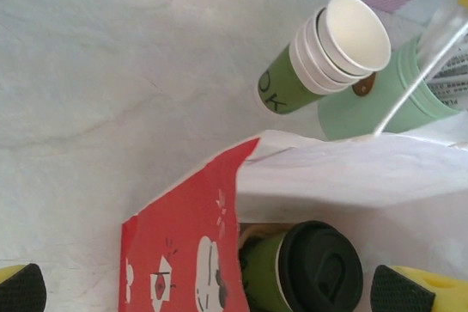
Lining up with the cup at (352,34) — what's the left/right and up/down move for the gripper? Tell me briefly.
Correction is 15.4 cm to the right and 3.3 cm up.
How far in the gripper's pointing direction does the cup at (352,34) lie beyond the fingertips? Tell me briefly.
The cup at (352,34): 30.3 cm.
Q: how far are the fingertips from the pale green holder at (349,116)? Tell me briefly.
The fingertips are 42.5 cm from the pale green holder.
would 7 cm of forward travel leave the gripper short of the black lid
yep
Lateral offset, tool tip to the black lid? Tell me briefly.
Maybe 9.3 cm to the right.
